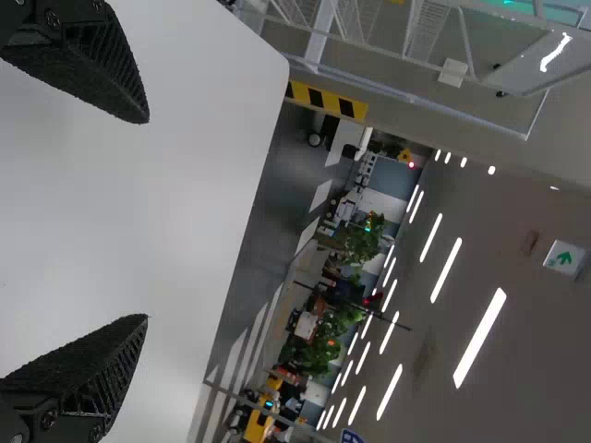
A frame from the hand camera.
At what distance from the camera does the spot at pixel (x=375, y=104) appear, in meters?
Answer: 2.015
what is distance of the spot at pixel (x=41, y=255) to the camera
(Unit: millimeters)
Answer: 242
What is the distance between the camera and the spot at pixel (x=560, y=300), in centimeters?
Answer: 291.0
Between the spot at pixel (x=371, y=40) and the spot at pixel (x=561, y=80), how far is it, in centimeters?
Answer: 106.0
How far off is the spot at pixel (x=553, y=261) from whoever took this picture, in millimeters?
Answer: 2781
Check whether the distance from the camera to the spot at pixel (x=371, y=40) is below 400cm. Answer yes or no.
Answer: yes
